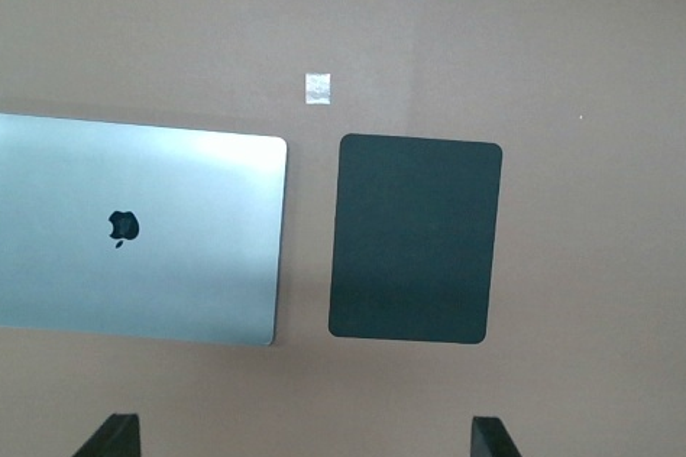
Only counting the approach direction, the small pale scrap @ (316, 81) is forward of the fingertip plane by 40 cm.
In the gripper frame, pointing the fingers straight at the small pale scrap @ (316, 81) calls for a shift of 2 cm left and 16 cm up.
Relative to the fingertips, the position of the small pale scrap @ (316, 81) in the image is higher.
